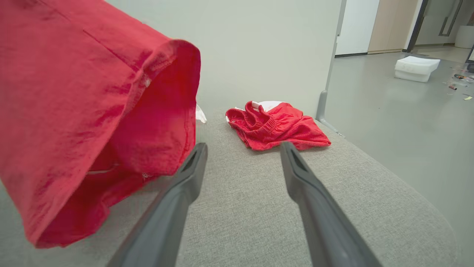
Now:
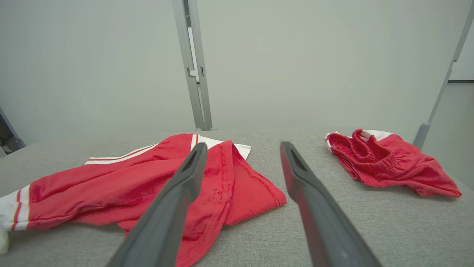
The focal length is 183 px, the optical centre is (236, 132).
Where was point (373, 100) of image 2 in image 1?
[279, 76]
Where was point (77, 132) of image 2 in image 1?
out of view
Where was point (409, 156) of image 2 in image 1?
[289, 119]
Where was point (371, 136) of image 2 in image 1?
[259, 106]
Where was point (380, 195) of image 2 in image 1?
[267, 156]
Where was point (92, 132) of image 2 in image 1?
out of view
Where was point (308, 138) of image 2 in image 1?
[214, 118]
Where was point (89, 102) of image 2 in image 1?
out of view
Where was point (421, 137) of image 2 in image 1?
[322, 103]
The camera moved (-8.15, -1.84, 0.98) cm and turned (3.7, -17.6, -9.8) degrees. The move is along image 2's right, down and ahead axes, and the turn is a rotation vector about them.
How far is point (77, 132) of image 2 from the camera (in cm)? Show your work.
Match in image 1: out of view, so can't triangulate
Depth by eye ≈ 86.9 cm
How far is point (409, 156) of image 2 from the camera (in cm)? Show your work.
Match in image 1: (289, 119)
Lens distortion: too large to triangulate
Depth by eye ≈ 28.6 cm
